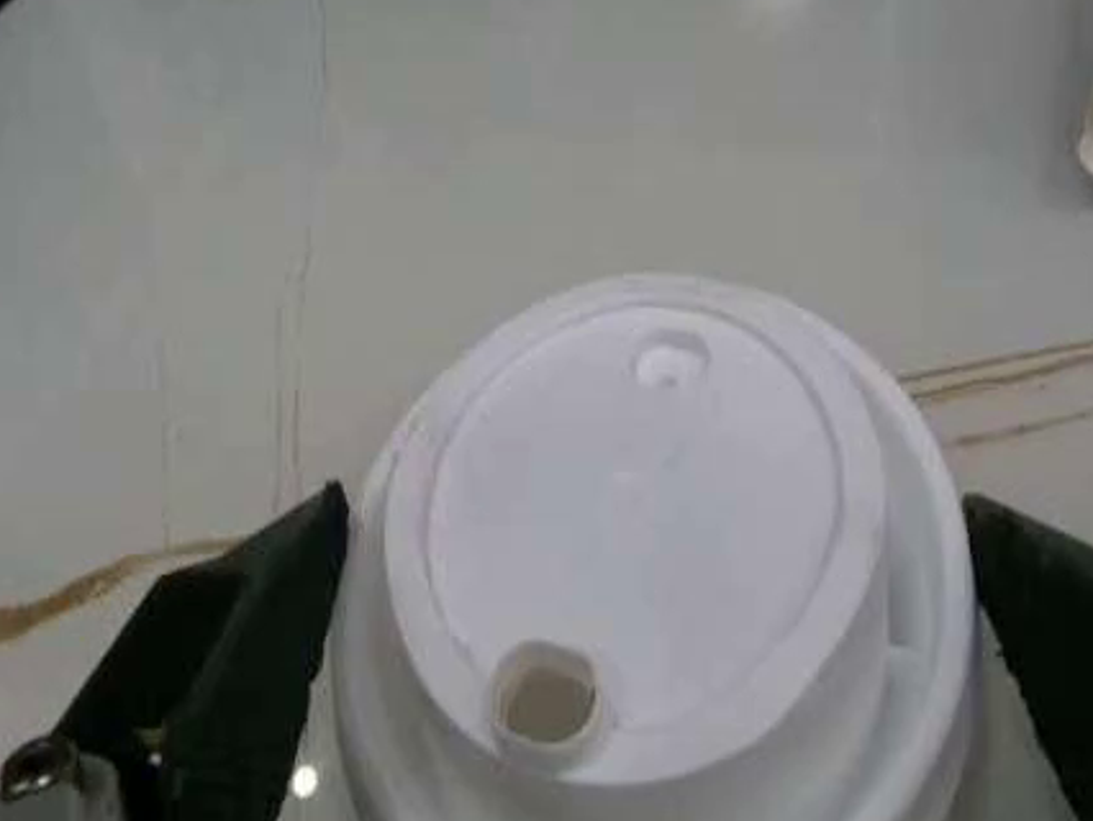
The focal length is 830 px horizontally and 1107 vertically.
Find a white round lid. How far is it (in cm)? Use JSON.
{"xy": [637, 493], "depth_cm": 11.5}
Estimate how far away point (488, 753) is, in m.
0.098
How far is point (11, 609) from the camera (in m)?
0.153
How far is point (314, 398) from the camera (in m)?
0.169
